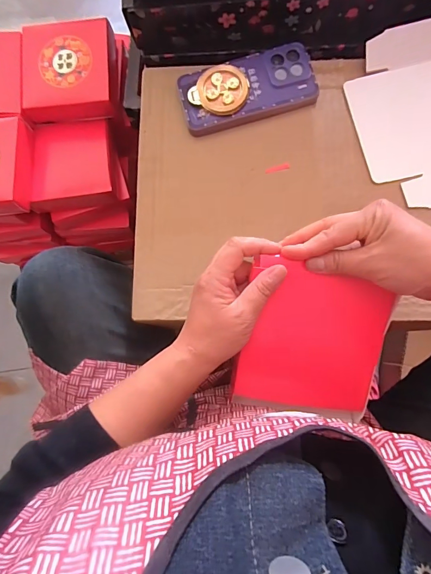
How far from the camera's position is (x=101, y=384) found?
1.220 ft

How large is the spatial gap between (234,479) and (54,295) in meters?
0.273

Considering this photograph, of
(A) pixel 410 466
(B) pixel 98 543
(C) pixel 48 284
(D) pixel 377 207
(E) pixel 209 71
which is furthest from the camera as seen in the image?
(E) pixel 209 71

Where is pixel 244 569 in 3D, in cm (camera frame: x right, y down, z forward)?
(1.1, 11.3, 14.1)

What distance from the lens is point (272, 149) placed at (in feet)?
1.312

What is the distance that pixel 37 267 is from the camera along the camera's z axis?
0.375 meters

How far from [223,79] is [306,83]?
0.302 feet

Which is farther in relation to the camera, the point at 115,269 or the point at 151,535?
the point at 115,269

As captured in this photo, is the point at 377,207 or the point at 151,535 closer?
the point at 151,535

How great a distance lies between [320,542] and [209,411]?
0.190 meters

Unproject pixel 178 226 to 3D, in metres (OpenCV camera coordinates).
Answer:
(-0.041, -0.067, 0.394)

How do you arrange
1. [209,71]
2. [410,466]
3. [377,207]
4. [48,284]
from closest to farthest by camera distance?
1. [410,466]
2. [377,207]
3. [48,284]
4. [209,71]

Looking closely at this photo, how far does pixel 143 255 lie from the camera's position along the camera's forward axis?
1.267 feet

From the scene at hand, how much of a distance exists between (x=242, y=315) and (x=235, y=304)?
11 mm

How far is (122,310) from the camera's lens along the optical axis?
39.2 centimetres

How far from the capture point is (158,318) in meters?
0.375

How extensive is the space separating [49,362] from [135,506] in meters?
0.249

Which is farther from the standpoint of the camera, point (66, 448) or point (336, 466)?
point (66, 448)

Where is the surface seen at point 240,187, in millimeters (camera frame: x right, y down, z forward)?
(28, -112, 398)

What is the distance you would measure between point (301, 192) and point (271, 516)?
318 millimetres

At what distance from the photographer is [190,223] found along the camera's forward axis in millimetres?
396

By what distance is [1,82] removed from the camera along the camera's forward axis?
62.6cm

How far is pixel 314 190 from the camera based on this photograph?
1.272 ft
